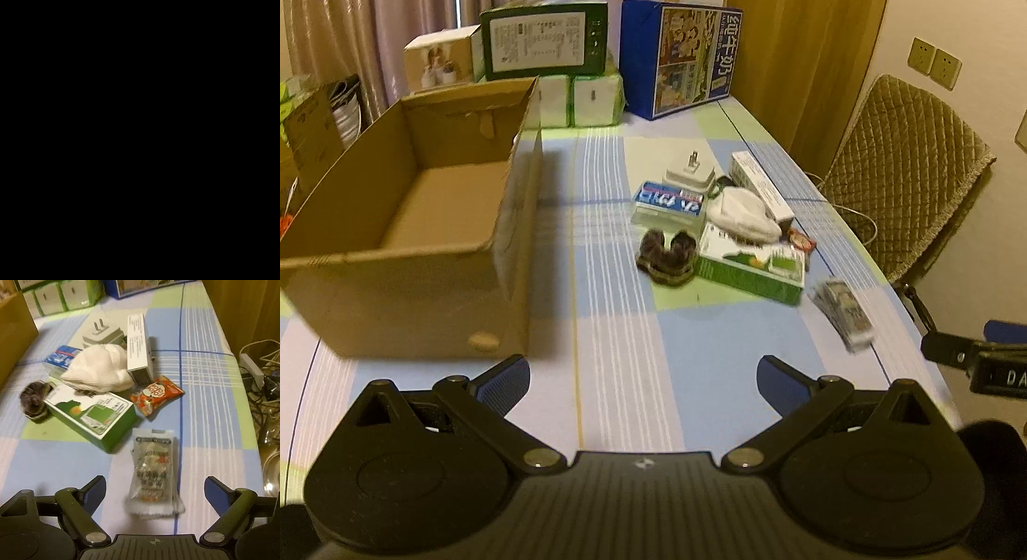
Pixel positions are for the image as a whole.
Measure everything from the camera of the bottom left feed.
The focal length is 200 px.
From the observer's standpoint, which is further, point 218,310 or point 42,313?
point 218,310

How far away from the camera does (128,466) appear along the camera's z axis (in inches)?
8.46

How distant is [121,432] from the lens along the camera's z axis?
0.228 metres

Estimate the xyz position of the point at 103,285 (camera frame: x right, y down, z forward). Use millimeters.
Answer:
(-114, -390, 482)

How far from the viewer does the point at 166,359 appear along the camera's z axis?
12.18 inches

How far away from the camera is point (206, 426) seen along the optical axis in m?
0.231

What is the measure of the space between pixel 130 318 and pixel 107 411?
175 millimetres

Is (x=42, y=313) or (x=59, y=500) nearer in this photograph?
(x=59, y=500)

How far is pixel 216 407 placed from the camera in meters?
0.245

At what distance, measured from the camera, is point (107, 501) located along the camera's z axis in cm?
19.5

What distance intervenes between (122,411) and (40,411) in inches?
5.00

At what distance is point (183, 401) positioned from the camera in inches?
10.16

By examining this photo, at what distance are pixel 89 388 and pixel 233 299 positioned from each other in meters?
0.686

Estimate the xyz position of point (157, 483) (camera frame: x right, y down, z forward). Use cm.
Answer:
(1.6, 5.7, 17.6)

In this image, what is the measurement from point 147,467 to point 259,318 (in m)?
0.800

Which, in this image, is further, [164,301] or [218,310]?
[218,310]

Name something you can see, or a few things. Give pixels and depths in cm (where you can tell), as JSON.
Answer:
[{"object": "green carton", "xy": [93, 417], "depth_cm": 22.0}, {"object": "orange sachet", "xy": [156, 398], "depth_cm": 24.6}, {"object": "long white box", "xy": [138, 350], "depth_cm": 26.2}, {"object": "clear snack packet", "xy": [154, 473]}]

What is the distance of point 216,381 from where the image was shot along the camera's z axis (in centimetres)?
27.2
